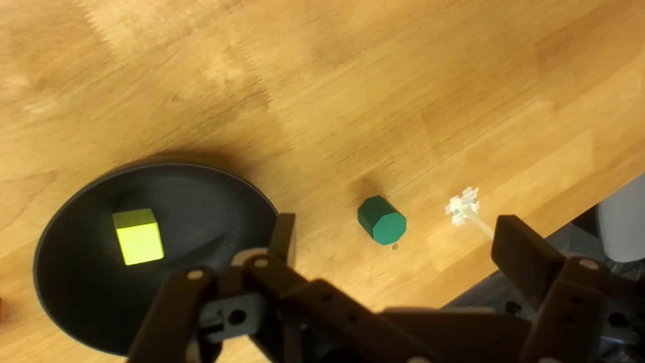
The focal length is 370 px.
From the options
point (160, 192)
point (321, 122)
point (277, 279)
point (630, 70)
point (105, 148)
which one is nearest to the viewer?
point (277, 279)

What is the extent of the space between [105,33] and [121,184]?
4.29 inches

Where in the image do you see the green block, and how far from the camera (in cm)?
(383, 222), 36.6 cm

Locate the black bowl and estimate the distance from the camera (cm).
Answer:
(196, 202), 32.4 cm

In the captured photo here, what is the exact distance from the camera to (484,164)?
437 mm

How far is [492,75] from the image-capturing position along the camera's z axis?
1.270 ft

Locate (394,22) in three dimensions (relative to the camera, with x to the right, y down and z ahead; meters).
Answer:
(0.062, -0.141, 0.324)

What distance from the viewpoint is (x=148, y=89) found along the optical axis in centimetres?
27.6

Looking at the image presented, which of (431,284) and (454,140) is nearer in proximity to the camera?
(454,140)

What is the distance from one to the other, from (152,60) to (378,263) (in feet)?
1.046

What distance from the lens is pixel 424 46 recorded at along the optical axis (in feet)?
1.130

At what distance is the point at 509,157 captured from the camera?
17.64 inches

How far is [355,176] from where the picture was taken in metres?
0.378

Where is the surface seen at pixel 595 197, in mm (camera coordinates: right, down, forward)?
(405, 21, 551)

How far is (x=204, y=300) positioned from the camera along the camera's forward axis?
9.9 cm

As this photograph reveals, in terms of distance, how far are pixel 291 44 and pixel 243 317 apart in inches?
9.49

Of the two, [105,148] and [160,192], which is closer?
[105,148]

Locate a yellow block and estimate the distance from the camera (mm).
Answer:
[141,239], 289 mm

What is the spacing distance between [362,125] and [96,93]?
22.0 centimetres

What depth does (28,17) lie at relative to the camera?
23.4 cm
